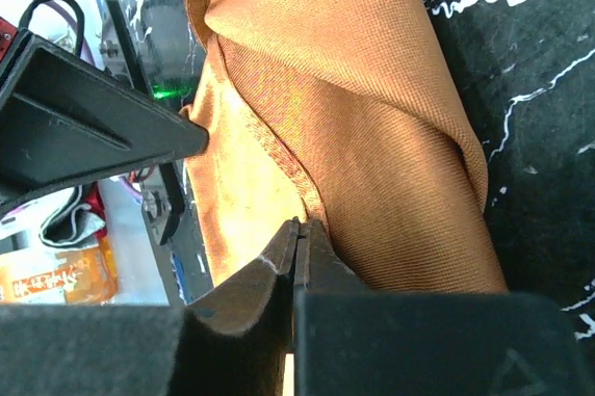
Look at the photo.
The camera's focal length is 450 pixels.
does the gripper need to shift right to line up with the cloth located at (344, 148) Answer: yes
